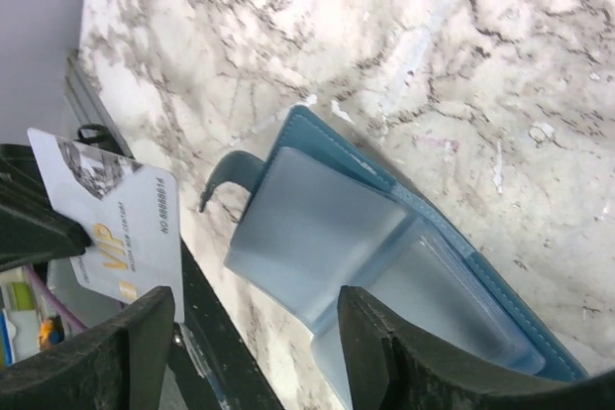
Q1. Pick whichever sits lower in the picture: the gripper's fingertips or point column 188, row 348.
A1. point column 188, row 348

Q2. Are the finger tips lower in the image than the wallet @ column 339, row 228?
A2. yes

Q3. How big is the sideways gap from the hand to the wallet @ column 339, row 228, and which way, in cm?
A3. 3.6 cm to the right

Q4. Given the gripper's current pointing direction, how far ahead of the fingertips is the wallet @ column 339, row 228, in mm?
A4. 48 mm

